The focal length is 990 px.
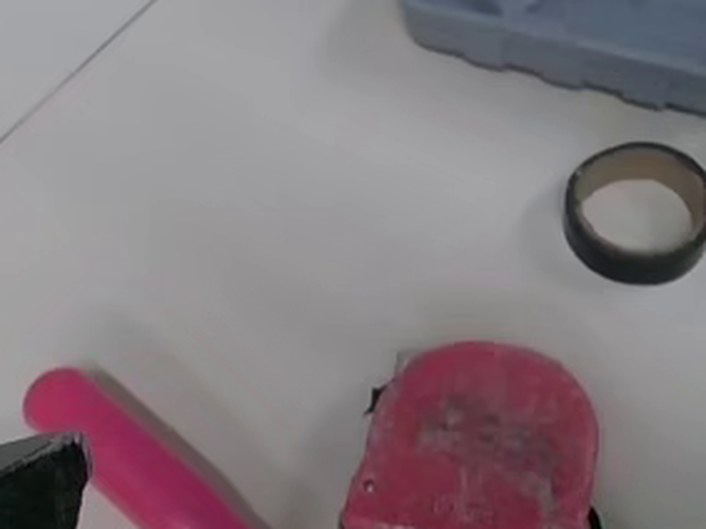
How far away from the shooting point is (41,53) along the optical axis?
372 mm

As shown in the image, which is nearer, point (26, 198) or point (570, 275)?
point (570, 275)

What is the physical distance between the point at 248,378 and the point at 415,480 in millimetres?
65

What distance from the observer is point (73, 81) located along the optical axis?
0.36 m

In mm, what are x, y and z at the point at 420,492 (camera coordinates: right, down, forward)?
(16, 56, 236)

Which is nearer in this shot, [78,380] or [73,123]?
[78,380]

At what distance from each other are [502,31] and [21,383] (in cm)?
18.7

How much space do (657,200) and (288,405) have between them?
0.12 meters

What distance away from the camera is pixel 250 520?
10.00 inches

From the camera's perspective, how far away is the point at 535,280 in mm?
285

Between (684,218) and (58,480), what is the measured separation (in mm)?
238

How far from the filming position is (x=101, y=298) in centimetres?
30.4

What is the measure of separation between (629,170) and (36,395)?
18.5cm

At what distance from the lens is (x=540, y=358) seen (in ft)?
0.83

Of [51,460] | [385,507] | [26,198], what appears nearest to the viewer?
[51,460]

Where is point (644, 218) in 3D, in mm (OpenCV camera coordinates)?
(85, -13, 291)

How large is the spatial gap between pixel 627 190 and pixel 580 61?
46 mm

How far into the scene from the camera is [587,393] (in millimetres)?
263

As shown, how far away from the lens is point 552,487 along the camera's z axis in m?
0.23

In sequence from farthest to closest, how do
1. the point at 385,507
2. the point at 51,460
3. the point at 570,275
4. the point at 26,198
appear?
the point at 26,198 > the point at 570,275 > the point at 385,507 > the point at 51,460

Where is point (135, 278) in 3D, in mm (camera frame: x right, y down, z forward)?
(-68, 4, 306)

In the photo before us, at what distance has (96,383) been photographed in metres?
0.27

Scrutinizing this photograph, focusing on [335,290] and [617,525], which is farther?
[335,290]
